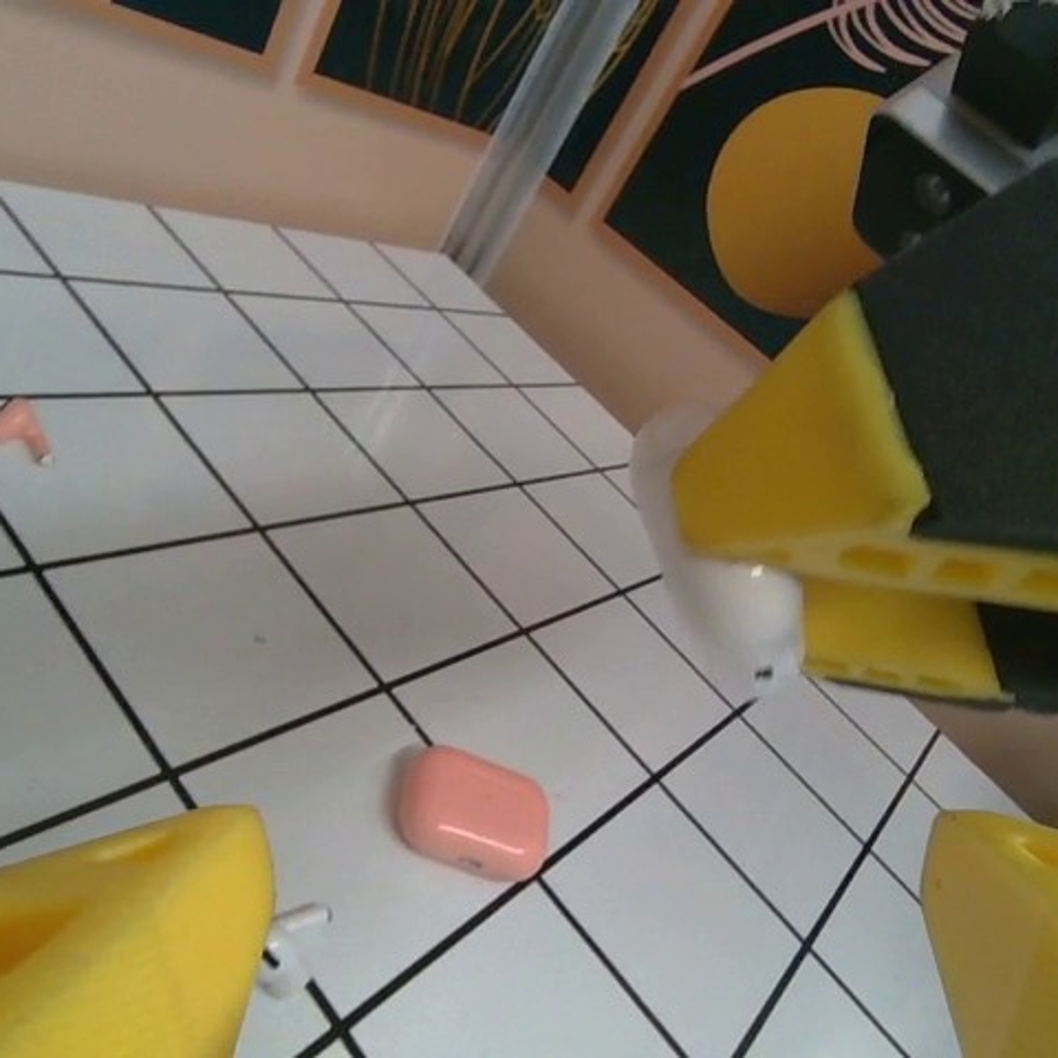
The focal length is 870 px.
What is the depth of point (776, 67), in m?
0.69
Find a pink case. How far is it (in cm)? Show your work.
Position in the image: (472, 814)
Opposite edges: (401, 787), (547, 842)
Size in pixels = sqrt((547 - 401)^2 + (842 - 787)^2) = 156 px
Real size ≈ 6.0 cm
Distance = focal length * real size / size in pixels = 870 * 6.0 / 156 = 33.5 cm
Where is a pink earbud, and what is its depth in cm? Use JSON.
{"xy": [12, 419], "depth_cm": 36.1}
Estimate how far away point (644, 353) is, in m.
0.79
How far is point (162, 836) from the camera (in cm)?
8.1
